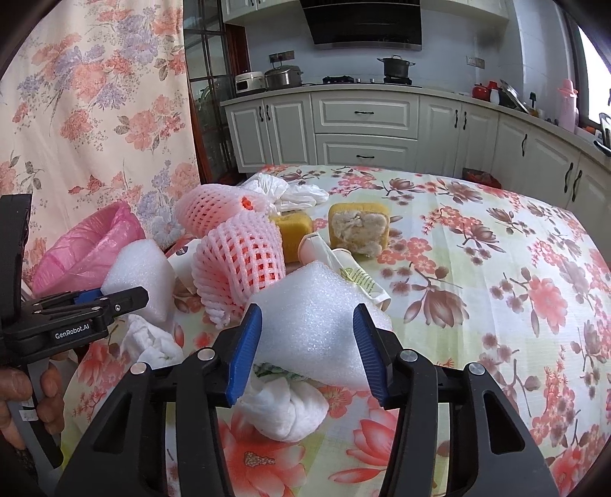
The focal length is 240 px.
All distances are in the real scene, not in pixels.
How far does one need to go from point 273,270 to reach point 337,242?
0.10 meters

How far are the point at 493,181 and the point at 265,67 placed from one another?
215.3cm

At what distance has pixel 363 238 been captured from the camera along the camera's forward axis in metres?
0.24

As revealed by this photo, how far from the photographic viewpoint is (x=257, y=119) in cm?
160.0

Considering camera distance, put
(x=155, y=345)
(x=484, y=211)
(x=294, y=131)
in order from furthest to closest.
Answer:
1. (x=294, y=131)
2. (x=484, y=211)
3. (x=155, y=345)

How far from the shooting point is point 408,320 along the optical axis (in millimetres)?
189

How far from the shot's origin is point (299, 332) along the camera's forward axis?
106 millimetres

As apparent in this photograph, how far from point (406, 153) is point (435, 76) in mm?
842

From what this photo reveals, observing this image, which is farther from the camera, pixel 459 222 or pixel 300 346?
pixel 459 222

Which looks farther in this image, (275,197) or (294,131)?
(294,131)

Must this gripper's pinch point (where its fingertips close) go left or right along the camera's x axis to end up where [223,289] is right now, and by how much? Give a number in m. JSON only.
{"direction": "left", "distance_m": 0.069}

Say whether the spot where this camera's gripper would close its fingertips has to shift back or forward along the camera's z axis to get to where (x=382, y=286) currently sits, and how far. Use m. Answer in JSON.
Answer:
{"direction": "forward", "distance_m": 0.093}

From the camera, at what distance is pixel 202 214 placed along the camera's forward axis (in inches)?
9.45

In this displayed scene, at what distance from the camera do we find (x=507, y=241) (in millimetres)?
245

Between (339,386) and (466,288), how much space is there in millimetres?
172

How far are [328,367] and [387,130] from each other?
1.61 meters

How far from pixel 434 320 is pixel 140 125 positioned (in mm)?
720

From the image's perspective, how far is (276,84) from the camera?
1.47 m

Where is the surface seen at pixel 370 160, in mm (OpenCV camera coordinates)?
(452, -655, 1542)

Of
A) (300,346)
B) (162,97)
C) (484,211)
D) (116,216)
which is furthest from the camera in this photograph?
(162,97)

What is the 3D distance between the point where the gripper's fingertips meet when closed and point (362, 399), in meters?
0.08

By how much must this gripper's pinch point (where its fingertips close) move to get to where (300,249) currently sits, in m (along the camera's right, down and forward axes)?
(-0.007, -0.040, 0.092)

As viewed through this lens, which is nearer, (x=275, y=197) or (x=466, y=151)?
(x=275, y=197)

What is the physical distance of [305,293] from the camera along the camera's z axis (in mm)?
118

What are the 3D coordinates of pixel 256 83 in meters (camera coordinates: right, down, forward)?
(-0.428, -1.446, 1.605)

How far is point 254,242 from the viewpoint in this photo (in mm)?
179

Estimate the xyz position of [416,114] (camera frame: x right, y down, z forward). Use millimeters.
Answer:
(703, -888, 1212)
